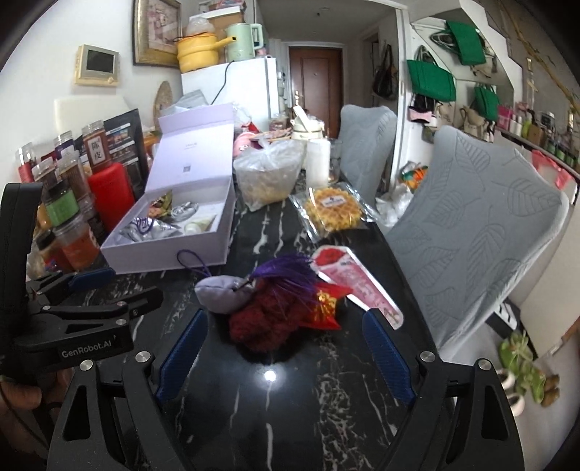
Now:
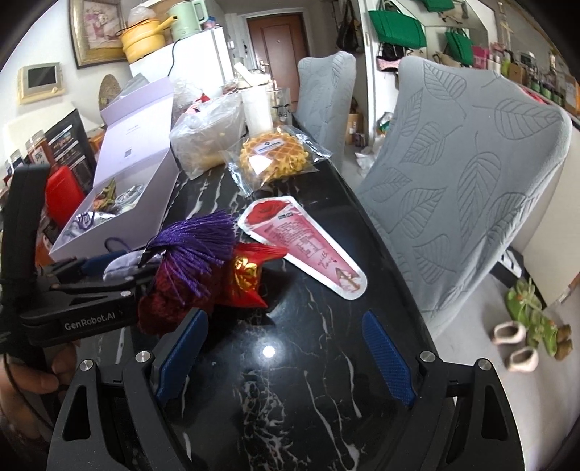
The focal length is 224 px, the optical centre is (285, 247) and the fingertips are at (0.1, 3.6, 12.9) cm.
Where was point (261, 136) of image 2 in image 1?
[326, 190]
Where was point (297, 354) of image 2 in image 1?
[357, 363]
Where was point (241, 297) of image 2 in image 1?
[322, 322]
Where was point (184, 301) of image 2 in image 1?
[286, 316]
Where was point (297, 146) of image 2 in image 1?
[355, 206]
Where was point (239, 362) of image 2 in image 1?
[316, 368]
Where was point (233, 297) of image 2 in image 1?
[315, 321]
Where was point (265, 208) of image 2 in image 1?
[329, 254]
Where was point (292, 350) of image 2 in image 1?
[354, 360]
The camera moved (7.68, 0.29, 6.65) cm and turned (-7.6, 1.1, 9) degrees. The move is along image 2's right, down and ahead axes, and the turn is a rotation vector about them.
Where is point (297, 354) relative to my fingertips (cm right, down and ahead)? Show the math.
Match in image 1: (357, 363)
Lens distortion: too large to triangulate
Depth by eye ≈ 14.5 cm
Right of the camera ≈ 0.9 cm
Down from the camera ≈ 7.6 cm
From the fingertips = (right, down, depth) - fingertips = (0.9, 7.6, 14.5) - (0.1, 3.6, 12.9) = (0.8, 4.0, 1.6) cm
Is that point where the fingertips would close? no
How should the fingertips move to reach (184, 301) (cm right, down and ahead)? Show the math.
Match in image 1: (286, 316)
Lens distortion: too large to triangulate
Depth by eye ≈ 13.8 cm
Right of the camera ≈ -6.8 cm
Down from the camera ≈ 3.7 cm
From the fingertips = (right, down, depth) - fingertips = (-6.8, 3.7, 13.8) - (0.1, 3.6, 12.9) = (-6.9, 0.1, 0.9) cm
Is that point where the fingertips would close? no
